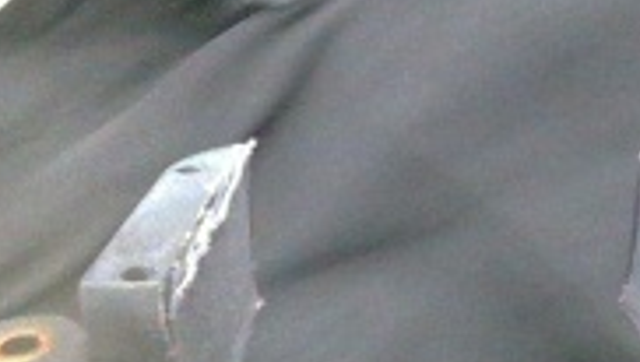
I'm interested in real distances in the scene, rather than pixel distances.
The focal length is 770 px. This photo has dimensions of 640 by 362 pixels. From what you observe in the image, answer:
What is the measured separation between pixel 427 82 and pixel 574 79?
0.127 feet

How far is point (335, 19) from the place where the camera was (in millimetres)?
224

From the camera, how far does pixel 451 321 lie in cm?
17.6

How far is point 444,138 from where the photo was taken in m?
0.20

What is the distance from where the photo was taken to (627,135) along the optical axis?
0.617ft

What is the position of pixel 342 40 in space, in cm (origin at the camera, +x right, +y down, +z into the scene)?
(0.7, -4.1, 22.0)

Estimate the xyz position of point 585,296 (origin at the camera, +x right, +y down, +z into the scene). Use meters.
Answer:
(0.062, 0.027, 0.173)

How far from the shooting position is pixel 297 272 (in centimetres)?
19.1

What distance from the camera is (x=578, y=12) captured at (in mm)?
200

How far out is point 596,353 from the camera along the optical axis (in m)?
0.17

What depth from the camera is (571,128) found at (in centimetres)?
19.1

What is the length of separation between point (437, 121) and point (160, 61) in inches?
3.52

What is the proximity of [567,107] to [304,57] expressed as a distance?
0.07m

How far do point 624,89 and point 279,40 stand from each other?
9.7 cm

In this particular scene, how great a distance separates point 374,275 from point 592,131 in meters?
0.07

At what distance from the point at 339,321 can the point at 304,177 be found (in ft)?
0.13

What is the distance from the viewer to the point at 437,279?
18.2cm

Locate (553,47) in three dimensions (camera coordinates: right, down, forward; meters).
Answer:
(0.063, -0.036, 0.198)
